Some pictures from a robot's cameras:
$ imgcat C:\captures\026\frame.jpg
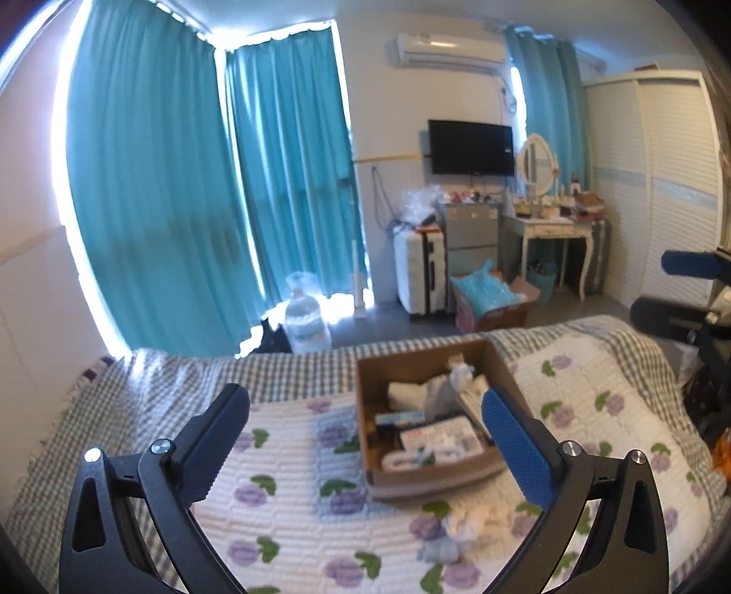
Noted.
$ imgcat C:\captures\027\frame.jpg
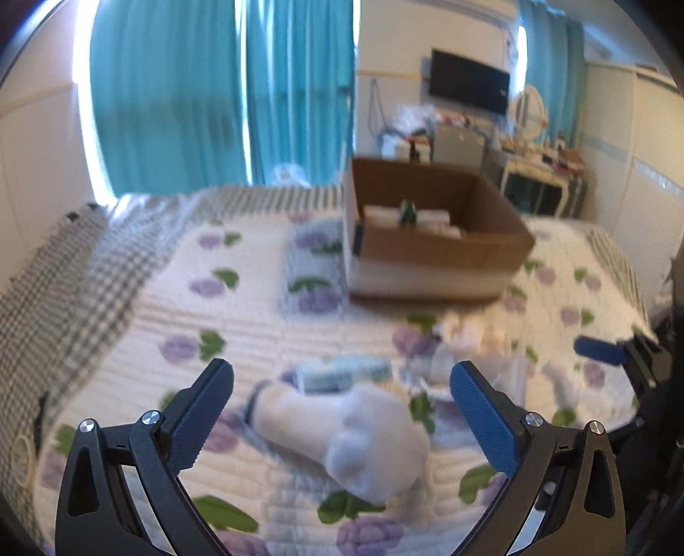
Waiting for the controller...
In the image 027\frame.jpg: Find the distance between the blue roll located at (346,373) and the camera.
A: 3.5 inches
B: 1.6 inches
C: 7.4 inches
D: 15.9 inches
C
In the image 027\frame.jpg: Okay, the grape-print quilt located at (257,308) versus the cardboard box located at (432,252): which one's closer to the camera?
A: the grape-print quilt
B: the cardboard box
B
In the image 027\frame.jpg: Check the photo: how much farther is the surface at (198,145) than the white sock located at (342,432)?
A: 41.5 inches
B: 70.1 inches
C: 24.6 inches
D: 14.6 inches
A
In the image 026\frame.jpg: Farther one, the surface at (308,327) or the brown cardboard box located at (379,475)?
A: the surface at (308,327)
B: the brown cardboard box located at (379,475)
A
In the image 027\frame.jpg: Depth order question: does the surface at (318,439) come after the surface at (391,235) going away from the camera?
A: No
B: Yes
A
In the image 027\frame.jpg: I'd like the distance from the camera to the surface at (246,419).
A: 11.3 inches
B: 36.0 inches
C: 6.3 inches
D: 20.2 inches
C
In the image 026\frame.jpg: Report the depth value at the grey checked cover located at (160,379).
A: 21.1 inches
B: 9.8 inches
A
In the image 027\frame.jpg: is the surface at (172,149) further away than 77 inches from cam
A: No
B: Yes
A
